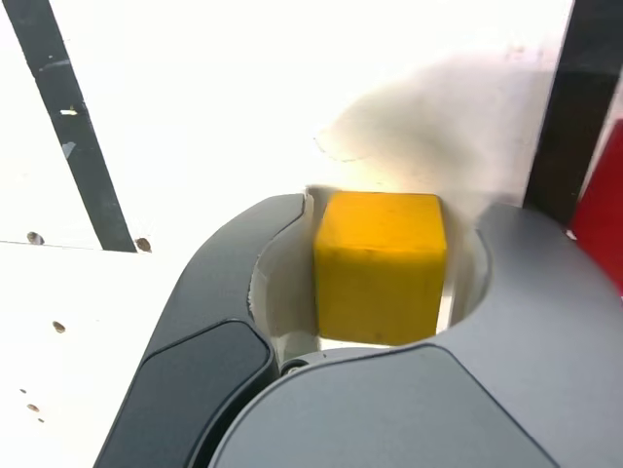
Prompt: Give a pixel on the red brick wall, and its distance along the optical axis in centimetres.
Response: can't see any red brick wall

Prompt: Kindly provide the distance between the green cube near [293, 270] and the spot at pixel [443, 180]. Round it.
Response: not in this picture

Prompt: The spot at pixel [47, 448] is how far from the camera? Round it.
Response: 33 centimeters

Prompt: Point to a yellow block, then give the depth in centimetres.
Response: [380, 274], 12 centimeters

